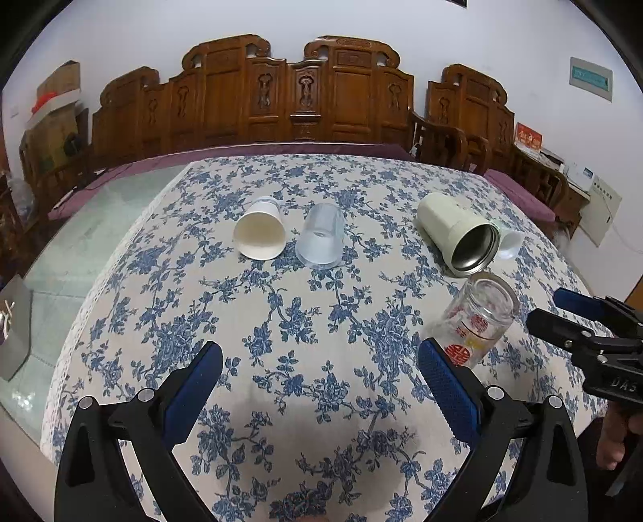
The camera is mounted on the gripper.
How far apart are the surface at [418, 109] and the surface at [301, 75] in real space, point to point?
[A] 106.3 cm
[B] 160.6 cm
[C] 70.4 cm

C

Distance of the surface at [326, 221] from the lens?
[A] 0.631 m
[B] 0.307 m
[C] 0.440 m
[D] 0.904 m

B

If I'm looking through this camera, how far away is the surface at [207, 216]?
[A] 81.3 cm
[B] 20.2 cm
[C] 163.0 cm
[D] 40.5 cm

D

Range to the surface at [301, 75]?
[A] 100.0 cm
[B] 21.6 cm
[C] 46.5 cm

A

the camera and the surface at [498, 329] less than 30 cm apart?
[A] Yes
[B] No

A

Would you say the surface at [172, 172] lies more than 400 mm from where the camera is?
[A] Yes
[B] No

A

